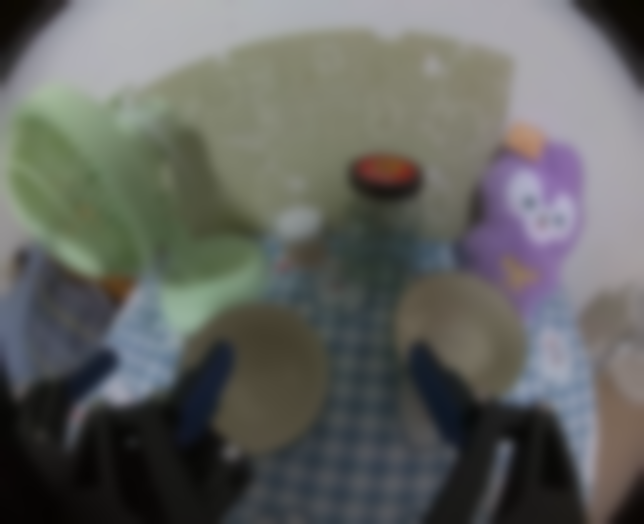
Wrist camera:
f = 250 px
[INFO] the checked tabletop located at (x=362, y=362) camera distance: 235 mm.
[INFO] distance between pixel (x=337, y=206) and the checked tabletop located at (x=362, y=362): 199 mm.
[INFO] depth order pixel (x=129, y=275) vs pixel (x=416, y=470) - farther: Pixel (x=129, y=275).
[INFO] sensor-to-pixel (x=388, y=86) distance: 192 mm.
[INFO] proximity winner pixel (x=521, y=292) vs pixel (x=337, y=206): Pixel (x=521, y=292).
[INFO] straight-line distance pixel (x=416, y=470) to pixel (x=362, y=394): 93 mm.
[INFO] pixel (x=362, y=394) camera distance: 213 mm.
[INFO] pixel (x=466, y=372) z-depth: 189 mm.
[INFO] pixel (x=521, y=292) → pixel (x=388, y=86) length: 255 mm.
